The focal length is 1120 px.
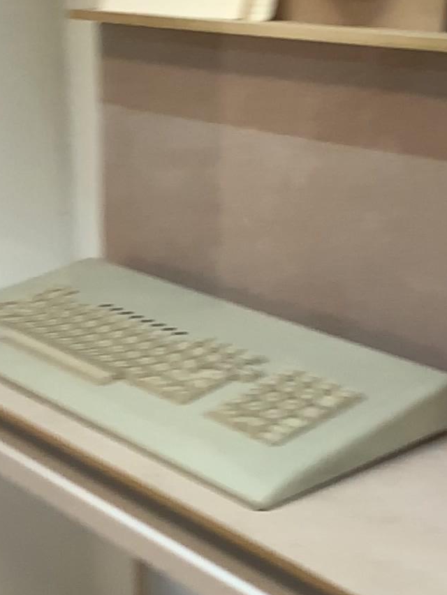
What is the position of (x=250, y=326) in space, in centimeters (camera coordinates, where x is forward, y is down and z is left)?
(98, 3, -2)

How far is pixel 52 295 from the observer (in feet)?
3.46

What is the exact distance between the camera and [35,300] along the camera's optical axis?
3.42ft

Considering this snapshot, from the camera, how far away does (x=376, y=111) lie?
36.8 inches

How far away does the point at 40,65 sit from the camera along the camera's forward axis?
4.32 ft

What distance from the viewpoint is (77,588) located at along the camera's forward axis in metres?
0.86

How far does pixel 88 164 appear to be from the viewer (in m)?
1.30

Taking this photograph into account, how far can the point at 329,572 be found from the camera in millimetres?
687

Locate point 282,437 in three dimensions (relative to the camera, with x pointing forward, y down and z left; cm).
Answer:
(80, 10, -4)

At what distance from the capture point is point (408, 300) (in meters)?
0.95

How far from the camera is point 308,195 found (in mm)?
1009
